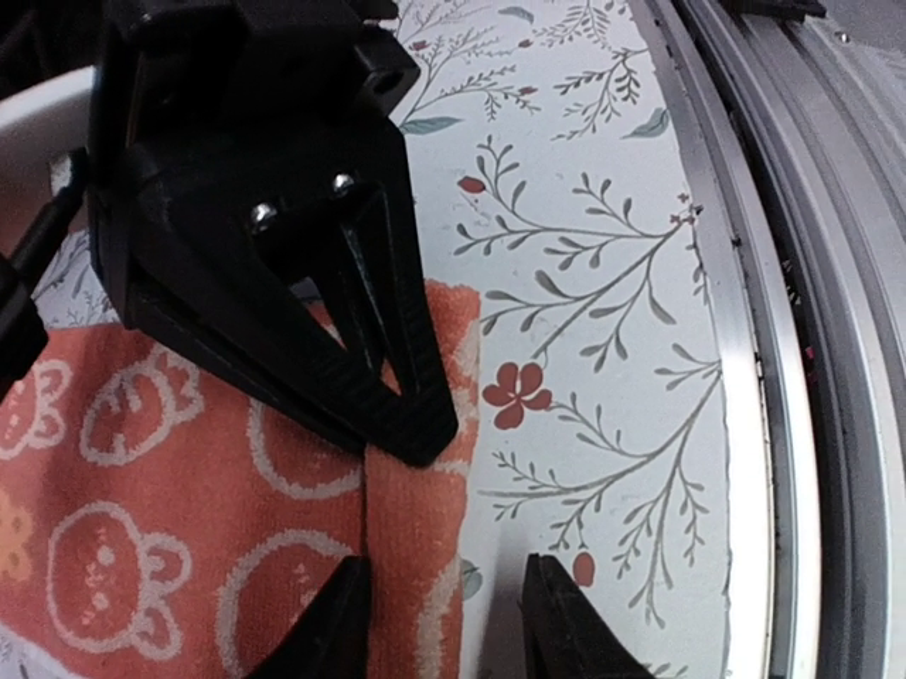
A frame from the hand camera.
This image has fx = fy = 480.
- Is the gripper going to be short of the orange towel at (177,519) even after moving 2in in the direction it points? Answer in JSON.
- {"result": false}
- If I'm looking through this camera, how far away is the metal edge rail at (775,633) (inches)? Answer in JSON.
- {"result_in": 3.9}
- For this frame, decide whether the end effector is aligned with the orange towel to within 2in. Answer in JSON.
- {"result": false}
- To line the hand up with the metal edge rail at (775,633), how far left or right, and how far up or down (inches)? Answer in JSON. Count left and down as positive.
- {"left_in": -3.7, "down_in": 1.3}
